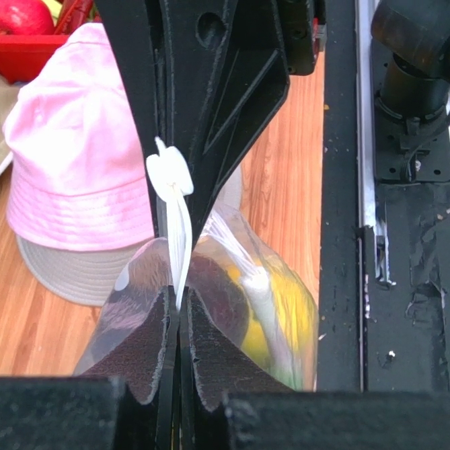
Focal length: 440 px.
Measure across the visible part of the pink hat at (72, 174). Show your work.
Actual size: about 24.1 cm
Opposite edges: (50, 59), (97, 306)
Size in pixels = sqrt((97 - 50)^2 + (306 - 59)^2) = 251 px
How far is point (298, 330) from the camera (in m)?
0.210
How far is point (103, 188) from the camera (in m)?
0.347
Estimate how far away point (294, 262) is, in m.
0.408
